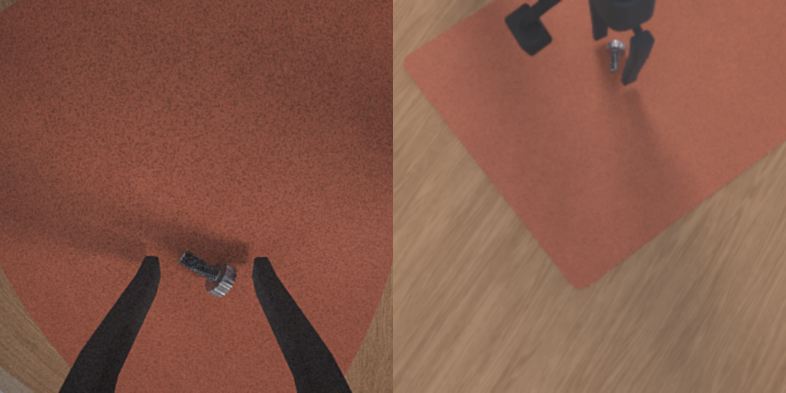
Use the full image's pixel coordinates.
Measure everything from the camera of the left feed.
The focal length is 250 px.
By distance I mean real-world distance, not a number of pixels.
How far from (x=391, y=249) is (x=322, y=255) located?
0.233 ft

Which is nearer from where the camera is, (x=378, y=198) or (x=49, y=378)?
(x=378, y=198)

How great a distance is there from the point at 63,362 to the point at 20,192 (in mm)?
243

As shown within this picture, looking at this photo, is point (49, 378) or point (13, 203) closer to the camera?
point (13, 203)

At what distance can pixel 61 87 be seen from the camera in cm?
12.8

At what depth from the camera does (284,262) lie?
6.54 inches

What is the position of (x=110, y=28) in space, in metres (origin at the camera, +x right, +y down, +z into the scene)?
(-0.051, -0.097, 0.115)

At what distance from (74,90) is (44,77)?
2.6 cm

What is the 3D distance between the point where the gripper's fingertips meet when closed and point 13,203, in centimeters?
15.6

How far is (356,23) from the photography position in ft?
0.342

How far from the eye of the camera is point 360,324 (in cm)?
19.5

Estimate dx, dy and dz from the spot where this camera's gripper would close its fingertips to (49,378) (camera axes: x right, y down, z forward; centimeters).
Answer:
(-24.8, 24.4, 11.9)

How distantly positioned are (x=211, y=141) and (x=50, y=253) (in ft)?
0.498

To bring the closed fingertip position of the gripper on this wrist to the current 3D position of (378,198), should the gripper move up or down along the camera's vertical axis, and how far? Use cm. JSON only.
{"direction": "up", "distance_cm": 4.5}

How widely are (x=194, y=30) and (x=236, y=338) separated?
23.9 centimetres

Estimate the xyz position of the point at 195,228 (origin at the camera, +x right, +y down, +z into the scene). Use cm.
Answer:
(0.0, 2.1, 15.8)

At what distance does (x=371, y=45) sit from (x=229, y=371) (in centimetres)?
32.1

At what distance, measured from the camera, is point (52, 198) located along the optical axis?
155 millimetres

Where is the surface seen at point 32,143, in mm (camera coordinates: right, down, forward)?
(-113, -36, 141)

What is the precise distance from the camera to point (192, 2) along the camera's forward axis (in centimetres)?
10.9

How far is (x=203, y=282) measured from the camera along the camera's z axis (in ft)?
0.572

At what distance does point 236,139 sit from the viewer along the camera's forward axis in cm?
13.7

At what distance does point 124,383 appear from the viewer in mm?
247
